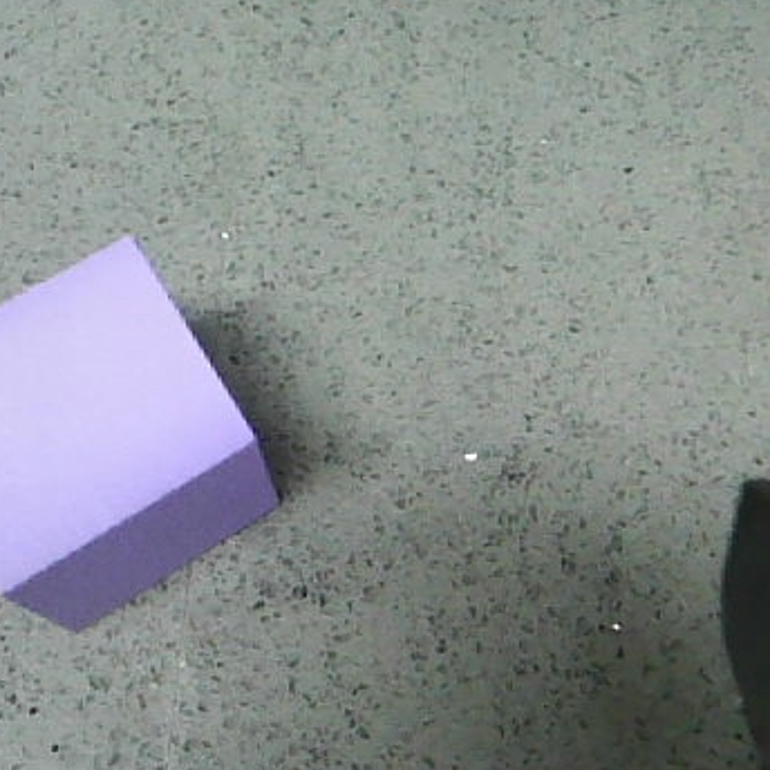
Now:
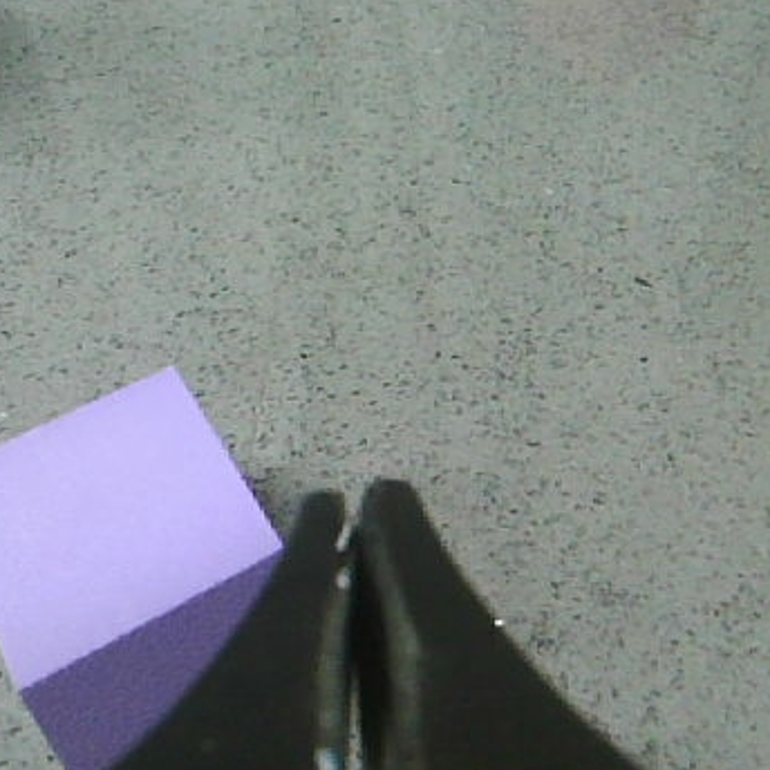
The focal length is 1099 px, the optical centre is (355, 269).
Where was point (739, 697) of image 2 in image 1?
[701, 525]
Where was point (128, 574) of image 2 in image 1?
[100, 469]
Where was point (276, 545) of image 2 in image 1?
[248, 436]
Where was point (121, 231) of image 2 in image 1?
[65, 25]
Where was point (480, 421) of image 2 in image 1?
[456, 245]
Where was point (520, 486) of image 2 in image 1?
[496, 315]
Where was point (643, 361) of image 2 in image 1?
[627, 172]
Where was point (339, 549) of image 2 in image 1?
on the gripper
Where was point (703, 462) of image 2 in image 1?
[683, 284]
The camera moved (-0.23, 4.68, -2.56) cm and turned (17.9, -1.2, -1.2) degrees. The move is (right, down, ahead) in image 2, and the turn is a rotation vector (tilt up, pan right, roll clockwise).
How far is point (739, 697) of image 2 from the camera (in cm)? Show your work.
Same point in image 1: (701, 525)
Lens distortion: small
Corrected for the turn = (701, 525) rotated by (-17.9, 1.2, 1.2) degrees = (766, 943)
Shift in y = 943 - 697 = 246 px
Pixels from centre = 943 - 269 = 674 px
Depth = (focal length * move down - pixels from centre * move ahead) / shift = (1099 * 4.68 - 674 * (-2.56)) / 246 = (5143.32 - (-1725.44)) / 246 = 6868.76 / 246 = 27.9 cm
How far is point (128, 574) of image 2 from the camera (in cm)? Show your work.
Same point in image 1: (100, 469)
Lens distortion: small
Corrected for the turn = (100, 469) rotated by (-17.9, 1.2, 1.2) degrees = (88, 850)
Shift in y = 850 - 574 = 276 px
Pixels from centre = 850 - 269 = 581 px
Depth = (focal length * move down - pixels from centre * move ahead) / shift = (1099 * 4.68 - 581 * (-2.56)) / 276 = (5143.32 - (-1487.36)) / 276 = 6630.68 / 276 = 24.0 cm
